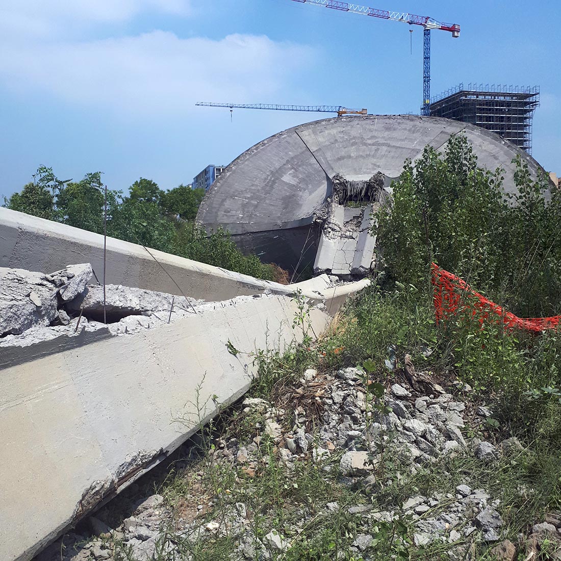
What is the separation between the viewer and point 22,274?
341cm

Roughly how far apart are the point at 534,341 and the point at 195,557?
3.59 meters

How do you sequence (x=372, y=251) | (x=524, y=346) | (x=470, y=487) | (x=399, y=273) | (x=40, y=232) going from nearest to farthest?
(x=470, y=487), (x=40, y=232), (x=524, y=346), (x=399, y=273), (x=372, y=251)

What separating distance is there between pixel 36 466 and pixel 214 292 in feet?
9.47

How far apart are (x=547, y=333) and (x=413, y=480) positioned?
2166mm

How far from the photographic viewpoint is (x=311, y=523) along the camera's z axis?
283 cm

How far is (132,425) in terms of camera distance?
2994mm

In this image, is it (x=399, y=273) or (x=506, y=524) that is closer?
(x=506, y=524)

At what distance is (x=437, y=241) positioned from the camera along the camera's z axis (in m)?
6.89

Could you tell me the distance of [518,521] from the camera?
2.81 meters

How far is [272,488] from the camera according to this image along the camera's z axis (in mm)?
3105

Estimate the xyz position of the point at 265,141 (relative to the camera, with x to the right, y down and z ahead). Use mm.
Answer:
(-389, -3594, 13031)

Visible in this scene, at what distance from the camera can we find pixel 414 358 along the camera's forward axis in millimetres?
4316

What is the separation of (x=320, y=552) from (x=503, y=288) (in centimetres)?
294

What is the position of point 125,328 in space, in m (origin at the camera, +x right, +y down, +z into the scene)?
(-1.02, 0.31, 3.31)

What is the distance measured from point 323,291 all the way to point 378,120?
26.5 feet

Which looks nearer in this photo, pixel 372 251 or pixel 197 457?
pixel 197 457

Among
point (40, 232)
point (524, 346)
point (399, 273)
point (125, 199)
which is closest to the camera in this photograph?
point (40, 232)

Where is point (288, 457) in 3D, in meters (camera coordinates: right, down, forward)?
(0.06, 1.22, 3.46)

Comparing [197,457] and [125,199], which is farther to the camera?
[125,199]

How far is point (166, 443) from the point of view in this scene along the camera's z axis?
3158mm

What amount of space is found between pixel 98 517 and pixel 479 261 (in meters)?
4.77

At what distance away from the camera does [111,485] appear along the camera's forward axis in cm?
275
